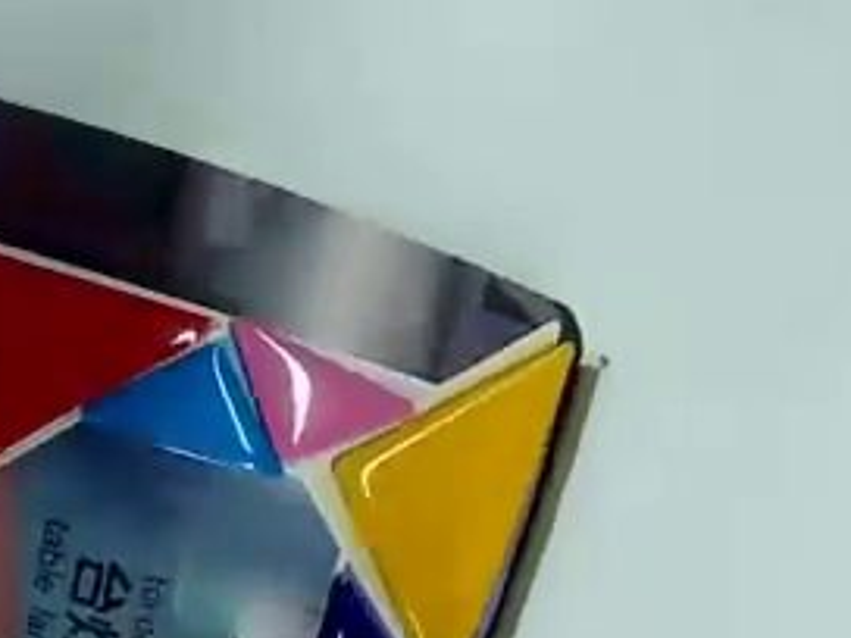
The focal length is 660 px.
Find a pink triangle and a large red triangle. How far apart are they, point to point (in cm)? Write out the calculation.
Pink triangle: at (314, 405), depth ≈ 12.6 cm
Large red triangle: at (1, 342), depth ≈ 10.7 cm
Difference across the image ≈ 5.8 cm
Depth difference = 12.6 − 10.7 = 1.9 cm
Total distance = √(difference across the image² + depth difference²) = √(5.8² + 1.9²) = 6.1 cm
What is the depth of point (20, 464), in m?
0.110
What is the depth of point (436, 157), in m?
0.144
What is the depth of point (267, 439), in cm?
12.4
